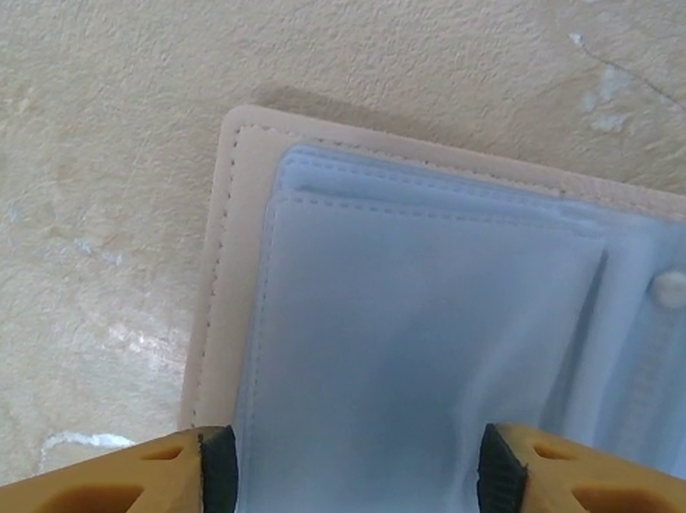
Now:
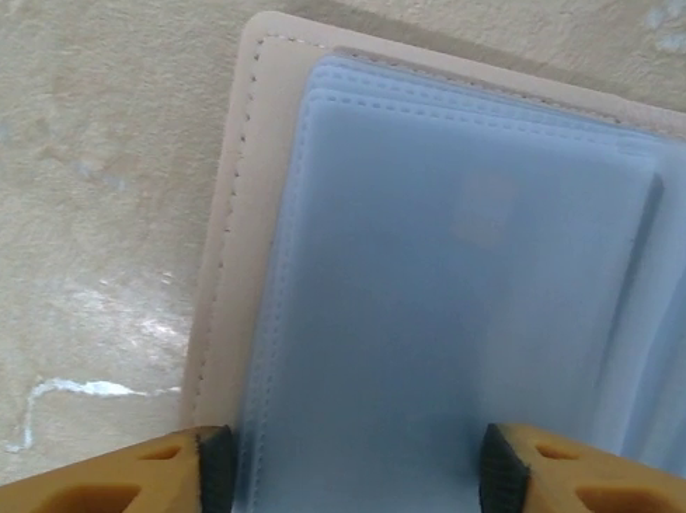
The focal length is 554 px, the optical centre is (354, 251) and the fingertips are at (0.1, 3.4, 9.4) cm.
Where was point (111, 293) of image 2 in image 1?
[112, 355]
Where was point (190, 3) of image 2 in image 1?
[174, 99]
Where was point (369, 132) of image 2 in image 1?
[334, 211]
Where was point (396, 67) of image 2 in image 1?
[357, 150]
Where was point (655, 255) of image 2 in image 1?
[601, 315]
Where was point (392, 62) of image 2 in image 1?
[353, 146]
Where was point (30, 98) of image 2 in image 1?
[37, 185]
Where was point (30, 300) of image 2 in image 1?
[41, 362]
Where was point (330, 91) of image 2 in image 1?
[297, 177]
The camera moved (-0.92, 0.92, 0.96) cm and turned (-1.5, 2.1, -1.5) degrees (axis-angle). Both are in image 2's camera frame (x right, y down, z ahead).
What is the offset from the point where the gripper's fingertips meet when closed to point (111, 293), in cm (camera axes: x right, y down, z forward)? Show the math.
In image 1: (112, 355)
Lens distortion: small
With the camera's turn undone = (112, 355) rotated by (1.5, -2.1, 1.5) degrees = (86, 335)
Disparity in y = 335 − 293 = 42 px
Pixels from centre = 335 − 251 = 84 px
Depth = (focal length × move down − pixels from centre × move ahead) / disparity = (554 × 0.92 − 84 × 0.96) / 42 = (509.68 − 80.64) / 42 = 429.04 / 42 = 10.2 cm
Right of the camera = (x − centre x) × depth / focal length = (111 − 354) × 10.2 / 554 = -4.5 cm
Down from the camera = (y − centre y) × depth / focal length = (293 − 251) × 10.2 / 554 = 0.8 cm
Offset = (right, down, depth) − fingertips = (-4.5, 0.8, 10.2) − (0.1, 3.4, 9.4) = (-4.6, -2.6, 0.8) cm
Between the fingers? no
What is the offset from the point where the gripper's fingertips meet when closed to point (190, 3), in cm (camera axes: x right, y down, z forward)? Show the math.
In image 1: (174, 99)
Lens distortion: small
With the camera's turn undone = (174, 99) rotated by (1.5, -2.1, 1.5) degrees = (154, 76)
Disparity in y = 76 − 3 = 73 px
Pixels from centre = 76 − 251 = -175 px
Depth = (focal length × move down − pixels from centre × move ahead) / disparity = (554 × 0.92 − (-175) × 0.96) / 73 = (509.68 − (-168)) / 73 = 677.68 / 73 = 9.3 cm
Right of the camera = (x − centre x) × depth / focal length = (190 − 354) × 9.3 / 554 = -2.8 cm
Down from the camera = (y − centre y) × depth / focal length = (3 − 251) × 9.3 / 554 = -4.2 cm
Offset = (right, down, depth) − fingertips = (-2.8, -4.2, 9.3) − (0.1, 3.4, 9.4) = (-2.9, -7.6, -0.1) cm
Between the fingers? no
